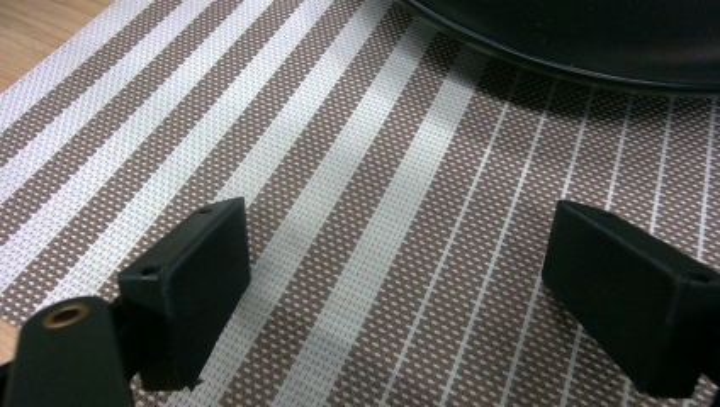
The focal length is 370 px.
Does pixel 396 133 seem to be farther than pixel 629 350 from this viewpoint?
Yes

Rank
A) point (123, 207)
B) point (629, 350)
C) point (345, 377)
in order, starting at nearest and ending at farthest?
point (629, 350), point (345, 377), point (123, 207)

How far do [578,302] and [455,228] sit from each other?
37 mm

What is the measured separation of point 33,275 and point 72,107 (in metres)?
0.061

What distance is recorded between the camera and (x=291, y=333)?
0.094 meters

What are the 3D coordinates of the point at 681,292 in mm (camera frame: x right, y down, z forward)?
(50, 14, 57)

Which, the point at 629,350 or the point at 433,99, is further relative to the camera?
the point at 433,99

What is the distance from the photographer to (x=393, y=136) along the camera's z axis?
121mm

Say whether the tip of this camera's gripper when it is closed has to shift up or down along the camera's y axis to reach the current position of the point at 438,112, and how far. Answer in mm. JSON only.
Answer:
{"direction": "up", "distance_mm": 37}

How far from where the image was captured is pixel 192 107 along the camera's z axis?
128 millimetres

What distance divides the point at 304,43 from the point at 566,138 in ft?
0.327

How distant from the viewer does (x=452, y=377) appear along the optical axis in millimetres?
89

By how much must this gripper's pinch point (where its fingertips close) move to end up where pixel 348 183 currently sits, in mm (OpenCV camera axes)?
(-12, -12, 1)

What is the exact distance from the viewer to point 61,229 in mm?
108

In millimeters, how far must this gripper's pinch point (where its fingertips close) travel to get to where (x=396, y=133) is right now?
31

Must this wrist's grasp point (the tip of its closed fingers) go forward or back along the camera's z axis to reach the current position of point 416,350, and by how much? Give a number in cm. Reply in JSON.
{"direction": "back", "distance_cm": 2.0}

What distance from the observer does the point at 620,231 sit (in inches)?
2.76

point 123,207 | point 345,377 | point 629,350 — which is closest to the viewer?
point 629,350

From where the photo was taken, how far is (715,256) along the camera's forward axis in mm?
102

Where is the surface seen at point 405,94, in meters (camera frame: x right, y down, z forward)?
(0.016, -0.038, 0.129)

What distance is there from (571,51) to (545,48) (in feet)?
0.038

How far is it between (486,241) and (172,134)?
106 mm

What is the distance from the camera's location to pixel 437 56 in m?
0.137

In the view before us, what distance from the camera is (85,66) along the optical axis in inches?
5.40

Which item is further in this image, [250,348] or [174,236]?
[250,348]

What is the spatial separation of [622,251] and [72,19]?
0.665ft

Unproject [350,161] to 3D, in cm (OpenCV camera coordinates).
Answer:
(-0.3, -1.3, 11.7)
